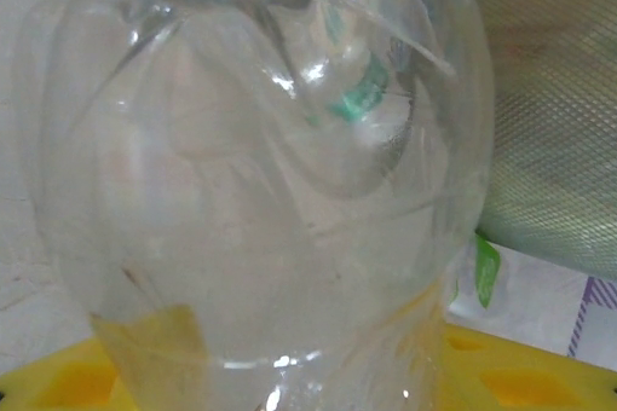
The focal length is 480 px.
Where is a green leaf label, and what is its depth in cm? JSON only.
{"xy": [486, 261], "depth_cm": 31.0}
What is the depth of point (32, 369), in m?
0.07
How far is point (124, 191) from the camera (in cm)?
21.1
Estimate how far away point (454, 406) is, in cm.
6.2
